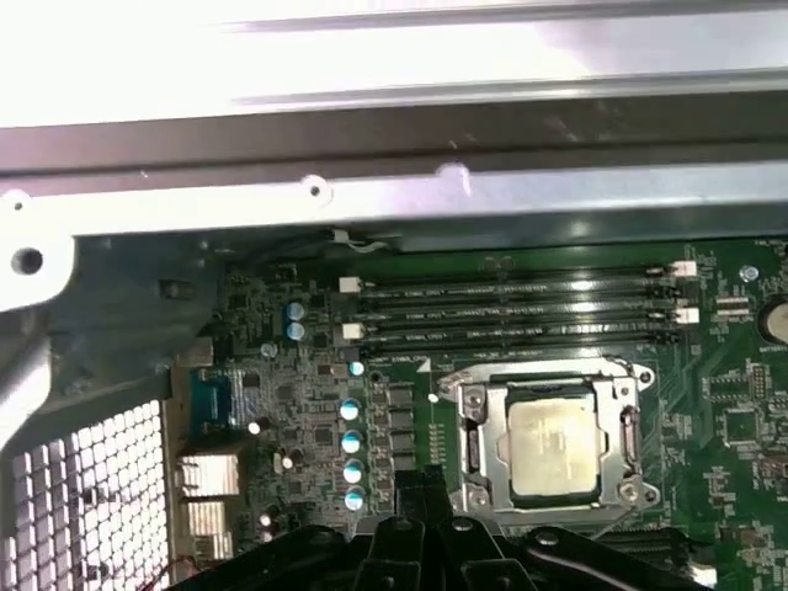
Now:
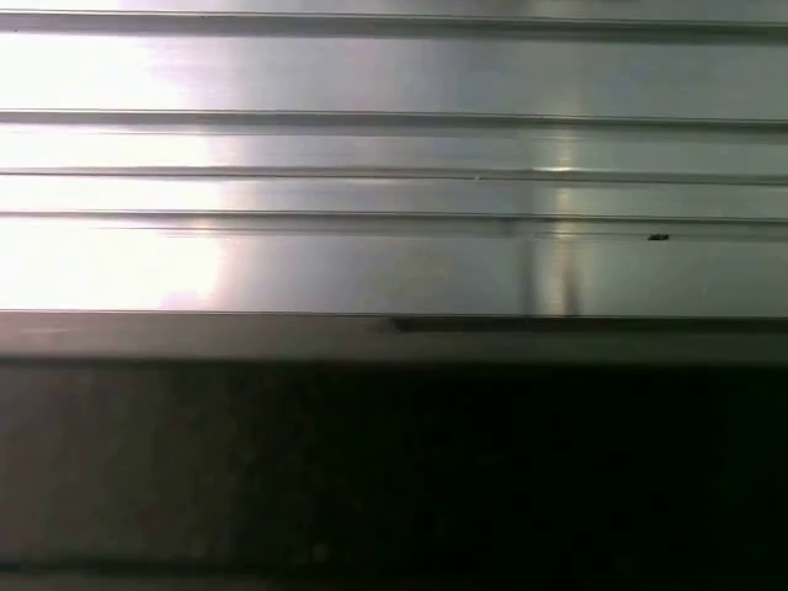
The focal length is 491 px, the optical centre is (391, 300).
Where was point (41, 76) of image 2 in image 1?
[253, 68]
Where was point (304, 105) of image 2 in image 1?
[456, 78]
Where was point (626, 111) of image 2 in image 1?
[701, 67]
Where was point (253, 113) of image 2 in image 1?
[416, 86]
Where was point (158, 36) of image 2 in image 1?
[340, 31]
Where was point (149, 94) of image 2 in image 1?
[336, 76]
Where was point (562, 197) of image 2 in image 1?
hidden
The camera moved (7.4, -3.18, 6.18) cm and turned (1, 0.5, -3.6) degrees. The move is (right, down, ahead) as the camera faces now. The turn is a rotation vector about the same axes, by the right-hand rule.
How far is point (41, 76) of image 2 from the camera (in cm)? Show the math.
In image 1: (253, 68)
Lens distortion: small
Without the rotation = (253, 68) rotated by (-1, -0.5, 3.6) degrees = (264, 70)
Shift in x = 264 - 41 = 223 px
Pixels from centre = 264 - 391 = -127 px
Depth = (focal length * move right - pixels from centre * move ahead) / shift = (491 * 7.4 - (-127) * 6.18) / 223 = (3633.4 - (-784.86)) / 223 = 4418.26 / 223 = 19.8 cm
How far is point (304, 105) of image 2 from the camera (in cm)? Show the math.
In image 1: (456, 78)
Lens distortion: small
Without the rotation = (456, 78) rotated by (-1, -0.5, 3.6) degrees = (465, 93)
Shift in x = 465 - 304 = 161 px
Pixels from centre = 465 - 391 = 74 px
Depth = (focal length * move right - pixels from centre * move ahead) / shift = (491 * 7.4 - 74 * 6.18) / 161 = (3633.4 - 457.32) / 161 = 3176.08 / 161 = 19.7 cm
